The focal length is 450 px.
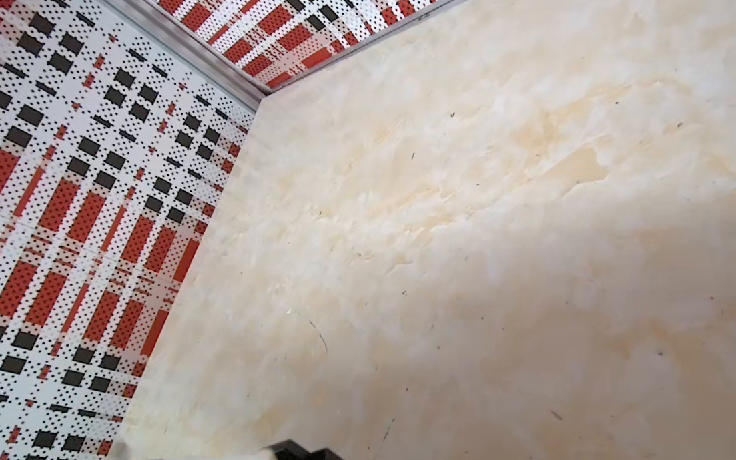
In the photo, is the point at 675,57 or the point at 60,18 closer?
the point at 675,57

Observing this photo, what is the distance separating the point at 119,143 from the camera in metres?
0.733

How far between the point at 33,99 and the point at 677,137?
2.490ft

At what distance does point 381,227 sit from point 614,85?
0.672 ft

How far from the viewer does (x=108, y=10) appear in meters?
0.734

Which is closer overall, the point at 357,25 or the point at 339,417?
the point at 339,417

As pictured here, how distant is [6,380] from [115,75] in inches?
16.45

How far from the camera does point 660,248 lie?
210 millimetres

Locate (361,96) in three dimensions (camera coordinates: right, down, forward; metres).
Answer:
(-0.002, -0.139, 0.529)

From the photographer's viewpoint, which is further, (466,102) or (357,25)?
(357,25)

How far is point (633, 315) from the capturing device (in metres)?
0.205

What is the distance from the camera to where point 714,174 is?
0.206 meters

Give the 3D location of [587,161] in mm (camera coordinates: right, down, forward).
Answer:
(136, -39, 266)

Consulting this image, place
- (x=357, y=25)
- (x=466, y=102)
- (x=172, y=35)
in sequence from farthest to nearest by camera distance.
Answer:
(x=172, y=35) → (x=357, y=25) → (x=466, y=102)

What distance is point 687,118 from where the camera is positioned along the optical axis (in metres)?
0.230

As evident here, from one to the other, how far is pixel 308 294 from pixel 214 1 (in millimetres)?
463

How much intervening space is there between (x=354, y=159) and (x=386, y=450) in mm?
283

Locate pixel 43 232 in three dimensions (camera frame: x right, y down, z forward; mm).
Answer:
(-430, 7, 670)

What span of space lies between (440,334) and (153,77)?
0.665 metres

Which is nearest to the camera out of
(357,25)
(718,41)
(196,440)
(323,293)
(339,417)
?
(718,41)

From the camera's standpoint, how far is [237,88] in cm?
82.0

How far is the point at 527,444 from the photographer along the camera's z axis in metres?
0.217

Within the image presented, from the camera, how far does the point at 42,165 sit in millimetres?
676
